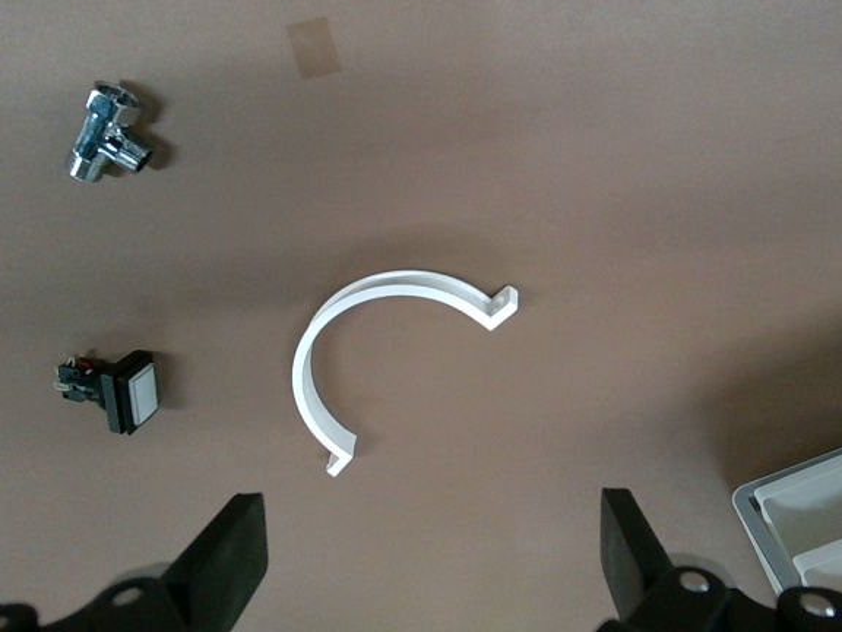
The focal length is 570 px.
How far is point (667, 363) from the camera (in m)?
0.418
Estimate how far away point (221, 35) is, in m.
0.315
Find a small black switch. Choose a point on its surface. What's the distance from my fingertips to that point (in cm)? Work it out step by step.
Where the fingertips would meet: at (436, 501), depth ≈ 16.4 cm
Small black switch: at (117, 392), depth ≈ 37.8 cm
Forward = object depth - fingertip depth = 37.8 - 16.4 = 21.4 cm
Right of the fingertips ≈ -22.8 cm
Down from the fingertips ≈ 0.9 cm
Distance = √(forward² + right² + down²) = √(21.4² + (-22.8)² + 0.9²) = 31.3 cm
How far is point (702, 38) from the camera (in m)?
0.324
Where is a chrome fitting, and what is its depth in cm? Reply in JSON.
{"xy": [105, 133], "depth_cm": 32.1}
